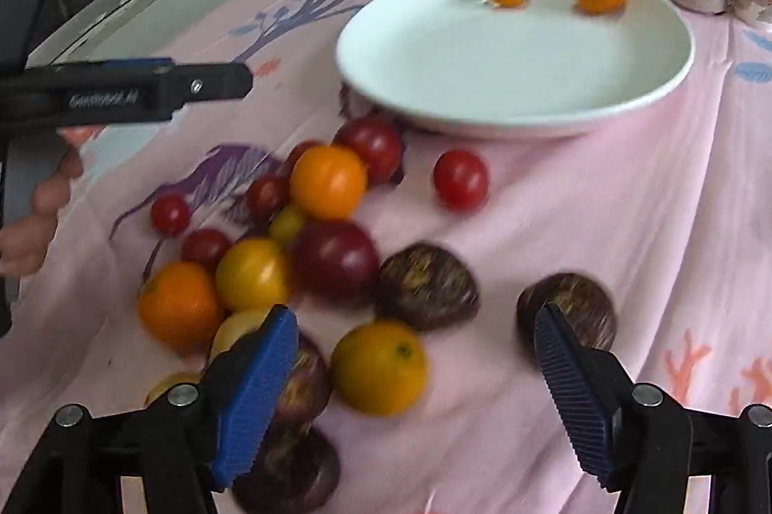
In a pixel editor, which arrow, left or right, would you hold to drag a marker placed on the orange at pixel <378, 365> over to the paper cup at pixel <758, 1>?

right

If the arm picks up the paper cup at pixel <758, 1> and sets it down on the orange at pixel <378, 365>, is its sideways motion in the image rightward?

no

